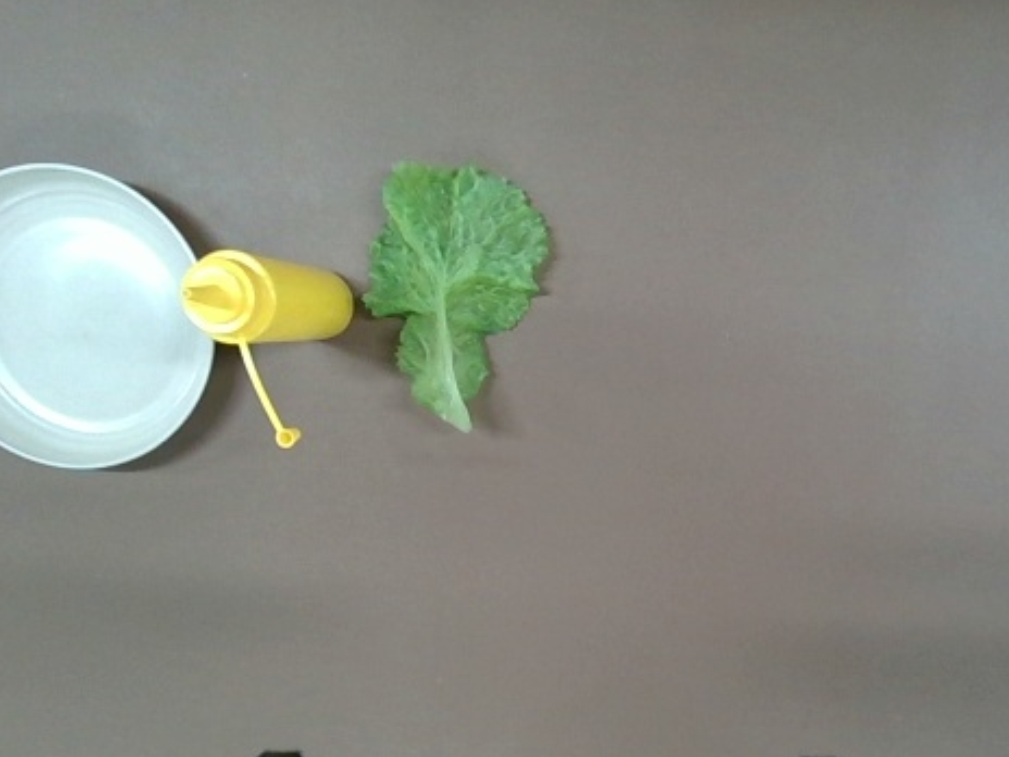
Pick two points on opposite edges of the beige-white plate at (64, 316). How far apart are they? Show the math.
True size ≈ 19.8 cm
Edges: (63, 166), (63, 466)
Size in pixels = 466 - 166 = 300 px
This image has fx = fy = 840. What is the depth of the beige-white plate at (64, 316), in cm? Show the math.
Depth = focal length * true size / size in pixels = 840 * 19.8 / 300 = 55.4 cm
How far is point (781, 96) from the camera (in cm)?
54.0
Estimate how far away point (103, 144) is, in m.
0.555
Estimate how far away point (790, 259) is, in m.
0.559
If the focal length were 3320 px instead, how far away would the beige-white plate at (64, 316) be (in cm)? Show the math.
Depth = focal length * true size / size in pixels = 3320 * 19.8 / 300 = 219.1 cm
